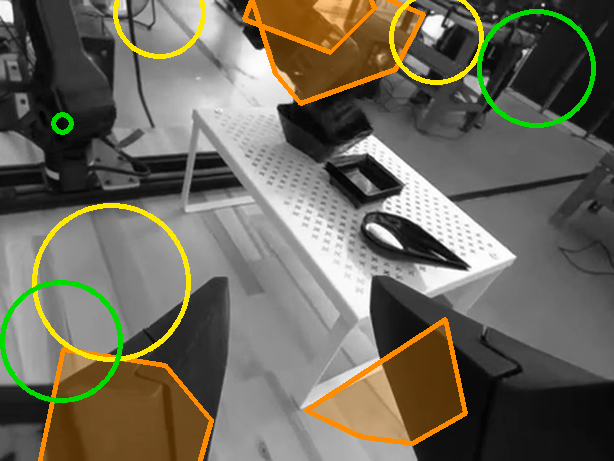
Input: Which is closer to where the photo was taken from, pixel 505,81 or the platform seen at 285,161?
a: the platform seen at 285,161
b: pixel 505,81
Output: a
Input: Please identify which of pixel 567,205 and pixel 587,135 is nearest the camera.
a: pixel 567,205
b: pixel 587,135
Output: a
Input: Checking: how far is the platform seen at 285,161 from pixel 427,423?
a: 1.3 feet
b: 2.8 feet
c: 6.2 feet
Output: a
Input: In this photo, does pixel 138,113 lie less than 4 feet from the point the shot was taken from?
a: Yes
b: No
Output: b
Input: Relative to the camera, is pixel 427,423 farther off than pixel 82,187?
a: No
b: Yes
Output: a
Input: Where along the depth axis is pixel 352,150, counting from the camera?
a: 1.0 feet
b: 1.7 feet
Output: b
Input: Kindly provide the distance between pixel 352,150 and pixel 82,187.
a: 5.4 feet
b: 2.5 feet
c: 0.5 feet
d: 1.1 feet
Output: d
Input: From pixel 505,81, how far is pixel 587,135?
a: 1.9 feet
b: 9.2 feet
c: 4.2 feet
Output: c
